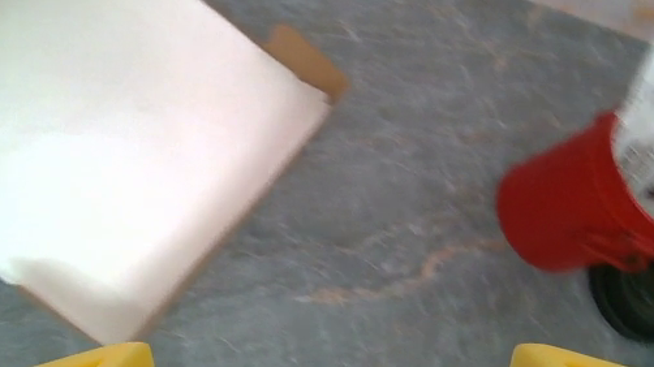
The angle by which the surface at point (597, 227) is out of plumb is 2 deg.
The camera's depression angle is 64 deg.
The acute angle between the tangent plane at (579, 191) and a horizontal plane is 89 deg.
